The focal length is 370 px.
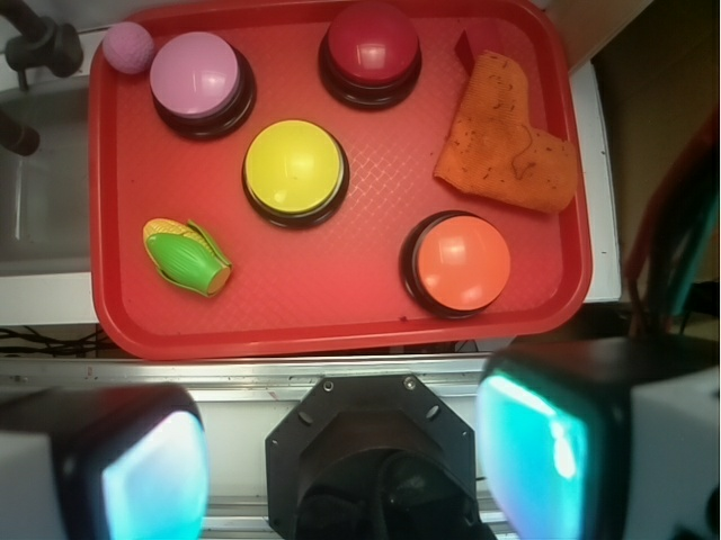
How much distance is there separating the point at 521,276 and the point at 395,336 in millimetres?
118

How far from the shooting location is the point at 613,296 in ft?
1.037

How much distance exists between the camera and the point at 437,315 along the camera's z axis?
0.299m

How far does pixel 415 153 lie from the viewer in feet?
1.008

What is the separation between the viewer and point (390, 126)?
308mm

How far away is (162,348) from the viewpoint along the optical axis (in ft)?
0.935

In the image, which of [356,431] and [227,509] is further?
[227,509]

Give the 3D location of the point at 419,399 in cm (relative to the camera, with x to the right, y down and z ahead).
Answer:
(5.6, 9.1, 27.0)

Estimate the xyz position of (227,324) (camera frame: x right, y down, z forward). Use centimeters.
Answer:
(-9.3, 3.9, 29.8)

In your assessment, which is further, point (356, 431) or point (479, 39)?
point (479, 39)

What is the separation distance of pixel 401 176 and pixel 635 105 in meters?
0.217

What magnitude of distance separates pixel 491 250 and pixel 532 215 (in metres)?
0.065

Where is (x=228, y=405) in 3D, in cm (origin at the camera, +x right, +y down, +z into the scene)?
(-9.1, 10.3, 29.1)

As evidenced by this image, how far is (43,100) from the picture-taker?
1.007ft

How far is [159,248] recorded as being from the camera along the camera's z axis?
0.259 metres

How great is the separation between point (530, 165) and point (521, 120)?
0.113 feet

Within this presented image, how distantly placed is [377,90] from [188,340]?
24.9 cm

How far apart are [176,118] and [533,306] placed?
12.81 inches

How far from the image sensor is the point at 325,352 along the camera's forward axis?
0.295 meters

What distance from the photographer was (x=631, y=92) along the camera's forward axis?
299mm
